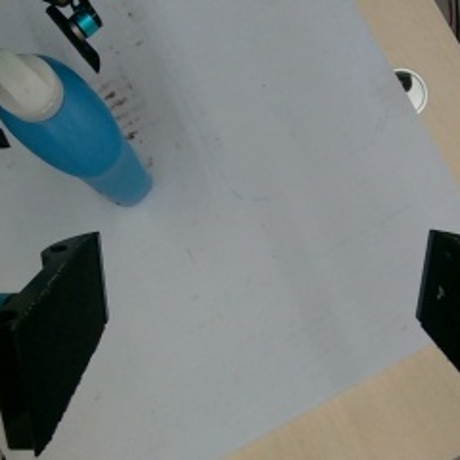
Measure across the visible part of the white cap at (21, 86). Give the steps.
Real span: about 3.1 cm
Opposite edges: (10, 110), (36, 57)
Span in the image = sqrt((36 - 10)^2 + (110 - 57)^2) = 59 px
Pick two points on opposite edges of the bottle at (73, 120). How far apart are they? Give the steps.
Real span: about 4.7 cm
Opposite edges: (39, 154), (96, 98)
Span in the image = sqrt((96 - 39)^2 + (154 - 98)^2) = 80 px
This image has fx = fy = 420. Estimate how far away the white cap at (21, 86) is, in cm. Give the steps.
Depth = focal length * real span / span in the image = 420 * 3.1 / 59 = 22.1 cm
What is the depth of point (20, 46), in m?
0.412
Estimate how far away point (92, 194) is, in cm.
40.2
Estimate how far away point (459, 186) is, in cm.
42.8
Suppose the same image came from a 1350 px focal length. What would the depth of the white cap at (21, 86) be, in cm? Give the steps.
Depth = focal length * real span / span in the image = 1350 * 3.1 / 59 = 70.9 cm
